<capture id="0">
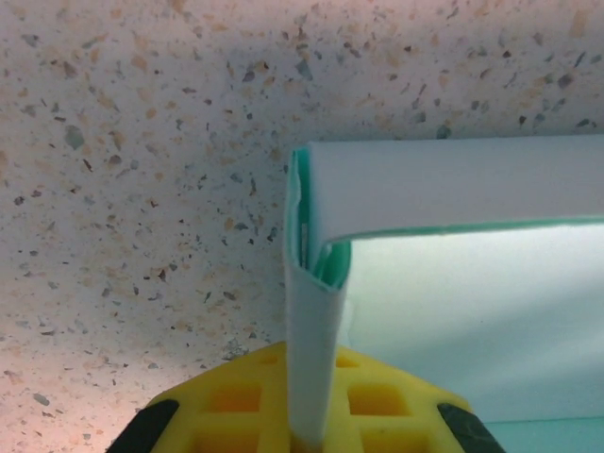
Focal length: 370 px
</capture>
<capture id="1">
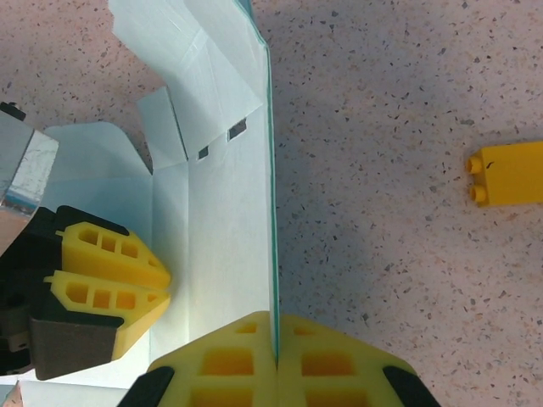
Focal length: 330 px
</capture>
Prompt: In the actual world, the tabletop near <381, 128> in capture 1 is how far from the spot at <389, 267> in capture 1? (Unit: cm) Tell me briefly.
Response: roughly 8.4cm

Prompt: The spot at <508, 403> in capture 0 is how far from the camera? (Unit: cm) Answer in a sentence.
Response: That's 12.3cm.

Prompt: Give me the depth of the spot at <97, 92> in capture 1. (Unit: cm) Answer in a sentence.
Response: Its depth is about 24.6cm.

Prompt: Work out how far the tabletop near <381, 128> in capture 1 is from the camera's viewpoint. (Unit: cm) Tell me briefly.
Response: Roughly 20.2cm.

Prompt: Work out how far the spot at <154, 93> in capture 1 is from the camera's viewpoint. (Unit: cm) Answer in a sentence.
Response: It's about 22.5cm away.

